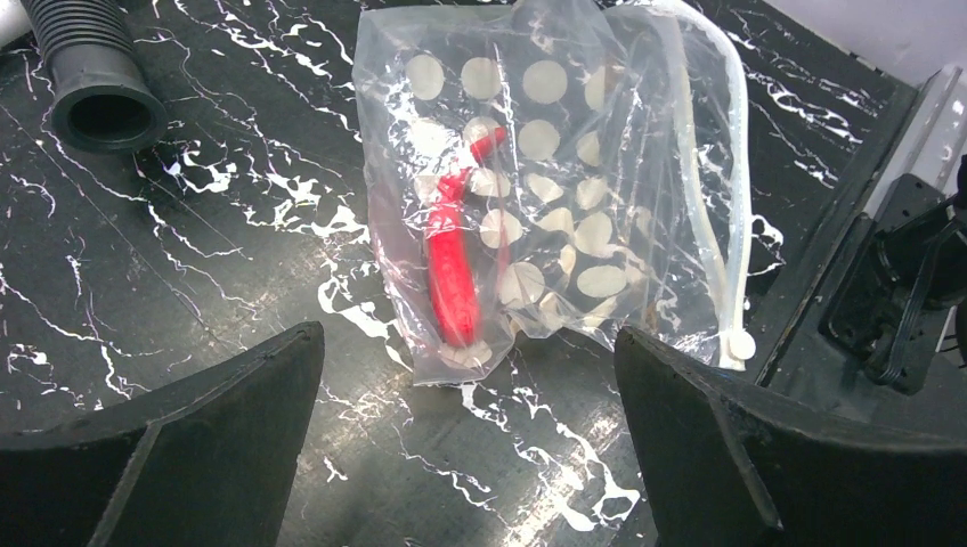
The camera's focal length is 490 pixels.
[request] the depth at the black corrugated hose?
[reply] approx. 276 millimeters
